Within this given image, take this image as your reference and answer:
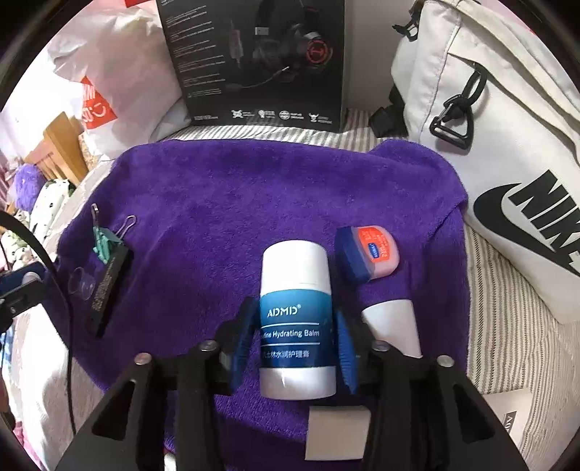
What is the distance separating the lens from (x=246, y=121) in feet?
0.810

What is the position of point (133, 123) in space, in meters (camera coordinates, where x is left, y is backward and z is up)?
(0.218, -0.207, 0.167)

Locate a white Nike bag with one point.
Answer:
[508,151]

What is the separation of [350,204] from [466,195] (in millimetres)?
88

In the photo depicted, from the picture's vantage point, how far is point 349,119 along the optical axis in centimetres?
25.2

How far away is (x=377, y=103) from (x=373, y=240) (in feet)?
0.809

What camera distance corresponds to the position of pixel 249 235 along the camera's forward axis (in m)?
0.157

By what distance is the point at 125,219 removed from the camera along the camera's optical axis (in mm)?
179

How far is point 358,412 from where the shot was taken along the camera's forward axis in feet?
0.252

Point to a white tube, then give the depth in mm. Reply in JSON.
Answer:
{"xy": [393, 326], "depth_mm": 93}

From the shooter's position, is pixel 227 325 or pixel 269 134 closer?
pixel 227 325

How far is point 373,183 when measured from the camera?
152 millimetres

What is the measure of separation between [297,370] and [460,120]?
0.576ft

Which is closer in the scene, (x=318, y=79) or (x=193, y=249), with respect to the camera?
(x=193, y=249)

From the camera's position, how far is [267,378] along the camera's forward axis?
0.275ft

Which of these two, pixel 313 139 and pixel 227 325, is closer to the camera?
pixel 227 325

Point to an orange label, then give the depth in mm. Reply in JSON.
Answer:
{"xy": [372, 251], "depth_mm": 122}

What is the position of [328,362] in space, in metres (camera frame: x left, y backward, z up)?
(-0.015, -0.085, -0.050)

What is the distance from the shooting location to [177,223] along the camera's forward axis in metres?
0.167

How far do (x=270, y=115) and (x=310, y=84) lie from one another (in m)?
0.066
